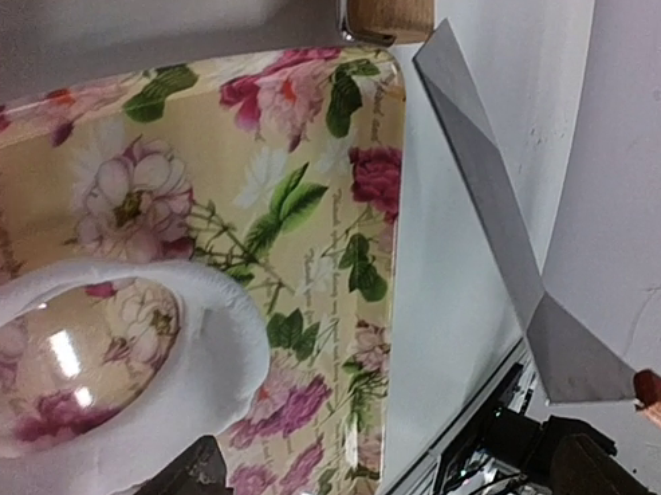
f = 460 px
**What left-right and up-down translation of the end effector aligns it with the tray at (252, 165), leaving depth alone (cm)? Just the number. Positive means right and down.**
(-4.6, -4.6)

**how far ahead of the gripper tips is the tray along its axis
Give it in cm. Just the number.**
7.2

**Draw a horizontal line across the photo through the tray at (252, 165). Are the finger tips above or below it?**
below

